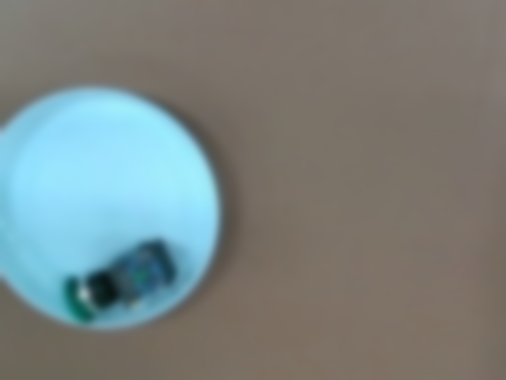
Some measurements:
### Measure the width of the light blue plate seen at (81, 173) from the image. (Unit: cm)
18.7 centimeters

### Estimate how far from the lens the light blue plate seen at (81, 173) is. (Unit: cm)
57.5 centimeters

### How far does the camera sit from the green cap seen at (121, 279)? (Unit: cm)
55.4 centimeters

